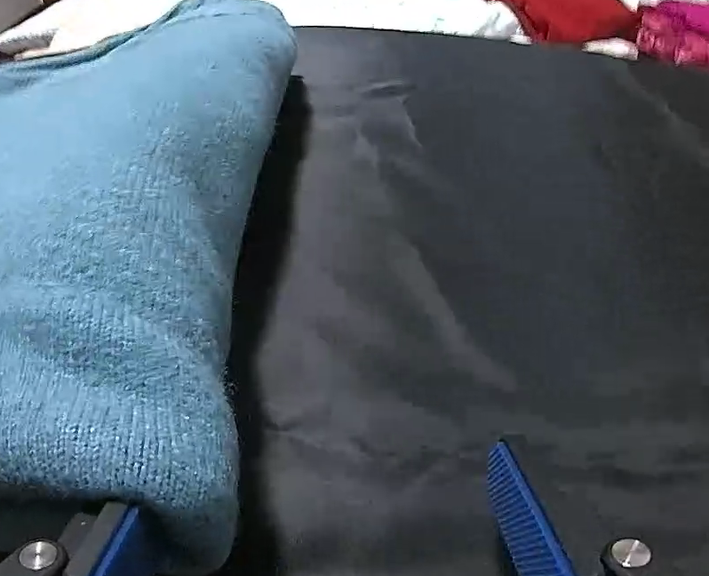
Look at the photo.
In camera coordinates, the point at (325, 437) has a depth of 0.14 metres.
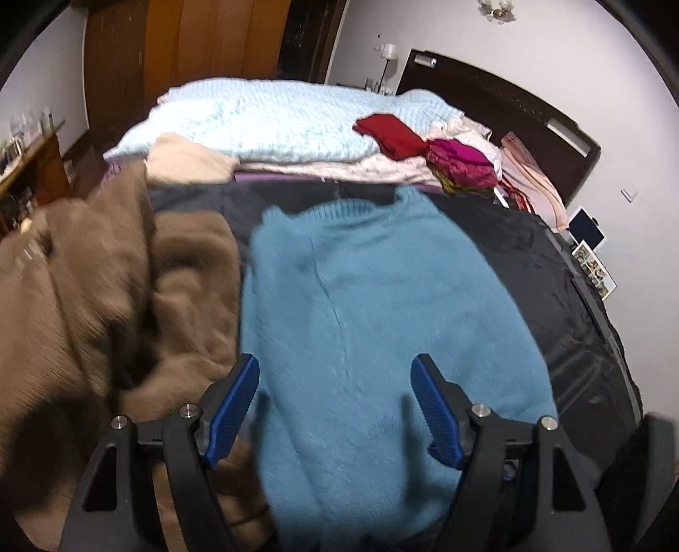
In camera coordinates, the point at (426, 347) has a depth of 0.16 metres.
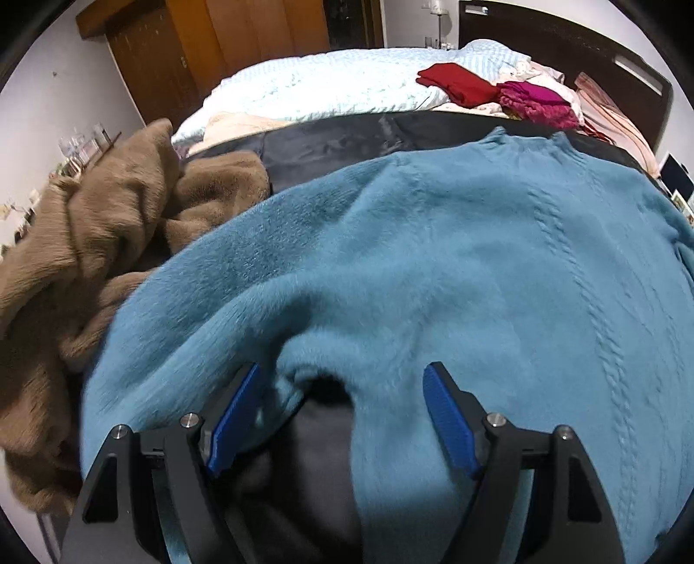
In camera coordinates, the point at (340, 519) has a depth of 0.10 metres.
